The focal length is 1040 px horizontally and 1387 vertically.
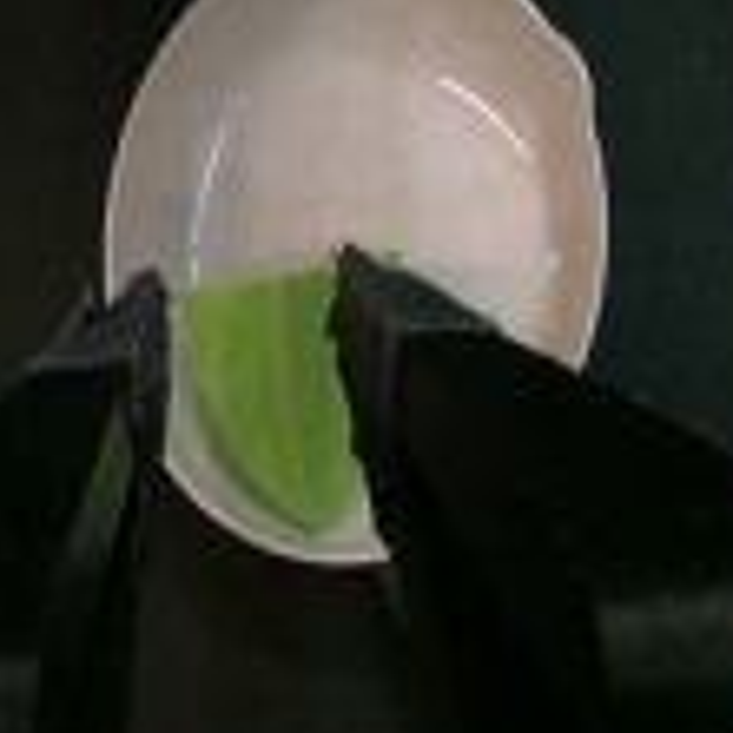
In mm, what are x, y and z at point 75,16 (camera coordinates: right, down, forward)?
(-84, -76, 288)

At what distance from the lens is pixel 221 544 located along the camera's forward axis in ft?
0.85

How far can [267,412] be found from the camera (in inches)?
9.18

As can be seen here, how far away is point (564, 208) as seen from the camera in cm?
24.4

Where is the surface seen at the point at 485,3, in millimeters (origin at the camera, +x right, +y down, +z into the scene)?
(28, -64, 246)

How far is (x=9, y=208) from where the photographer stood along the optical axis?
0.28 m

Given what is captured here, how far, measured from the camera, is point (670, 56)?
257 millimetres

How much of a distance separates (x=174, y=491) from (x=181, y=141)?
6.6 cm

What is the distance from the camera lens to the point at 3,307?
0.912 ft

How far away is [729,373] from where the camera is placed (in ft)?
0.80

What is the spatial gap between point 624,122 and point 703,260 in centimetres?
3.0

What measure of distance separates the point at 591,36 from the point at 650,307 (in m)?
0.05

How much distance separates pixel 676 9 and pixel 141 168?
0.437ft

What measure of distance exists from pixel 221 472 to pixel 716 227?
0.12m

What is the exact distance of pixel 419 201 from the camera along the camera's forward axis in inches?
10.12

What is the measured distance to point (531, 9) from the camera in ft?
0.79

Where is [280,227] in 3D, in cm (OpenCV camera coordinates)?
(-2.2, -2.6, 26.1)

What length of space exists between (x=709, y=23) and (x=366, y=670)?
14.1cm
